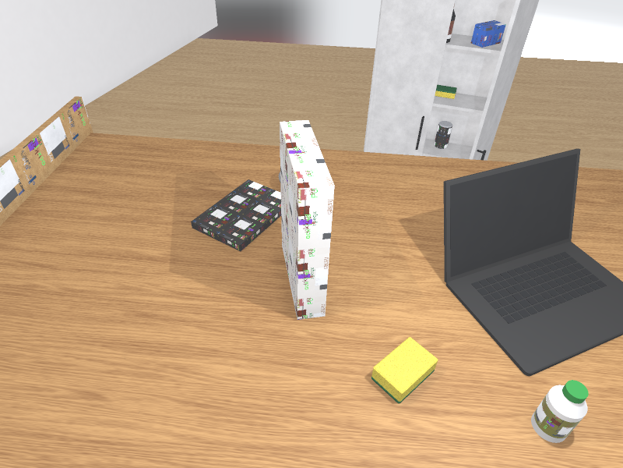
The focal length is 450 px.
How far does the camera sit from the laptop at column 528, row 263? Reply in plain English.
Relative to the camera, the laptop at column 528, row 263 sits at a depth of 98.2 centimetres.
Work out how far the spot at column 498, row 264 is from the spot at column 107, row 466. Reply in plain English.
From the spot at column 498, row 264 to the spot at column 107, row 466 it is 82.0 centimetres.
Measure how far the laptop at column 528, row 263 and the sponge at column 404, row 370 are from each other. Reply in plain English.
The laptop at column 528, row 263 and the sponge at column 404, row 370 are 43.0 centimetres apart.
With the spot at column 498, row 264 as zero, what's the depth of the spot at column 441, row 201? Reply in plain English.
Measured from the camera, the spot at column 441, row 201 sits behind the spot at column 498, row 264 by 19.3 centimetres.
